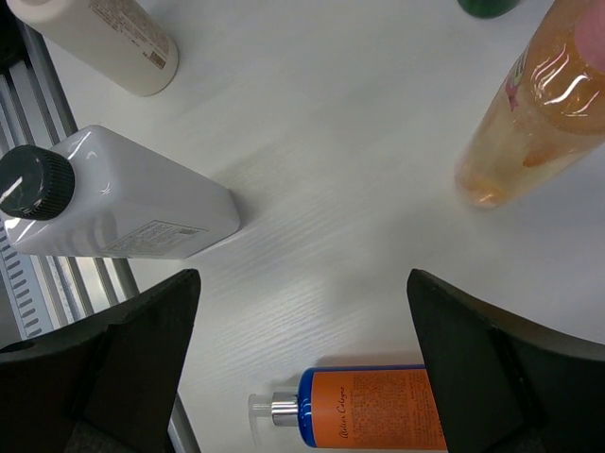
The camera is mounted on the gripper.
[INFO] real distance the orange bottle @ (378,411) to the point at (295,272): 13 cm
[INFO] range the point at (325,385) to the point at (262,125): 23 cm
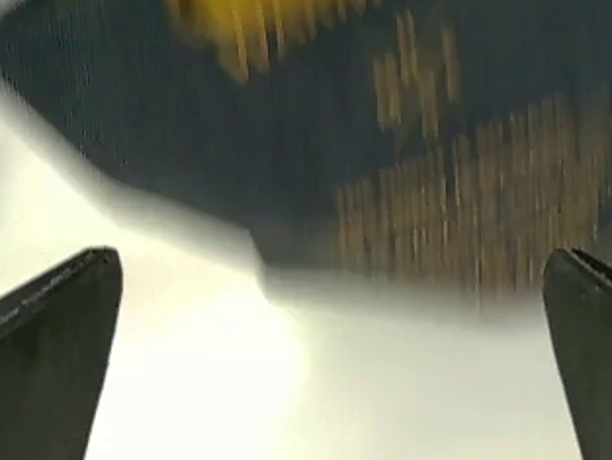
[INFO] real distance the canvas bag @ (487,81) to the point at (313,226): 11 cm
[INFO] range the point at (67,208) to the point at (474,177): 36 cm
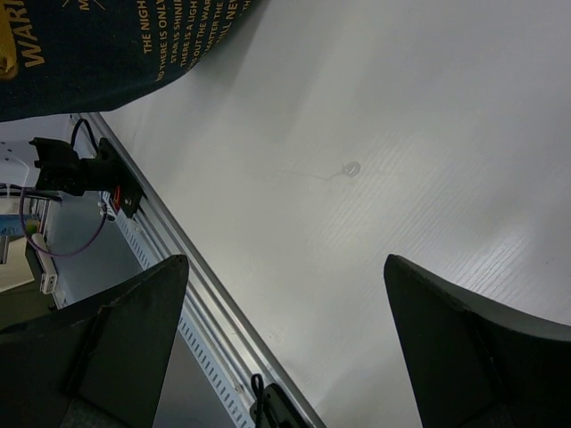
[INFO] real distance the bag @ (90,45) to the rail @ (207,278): 33 cm
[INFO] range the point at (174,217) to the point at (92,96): 26 cm
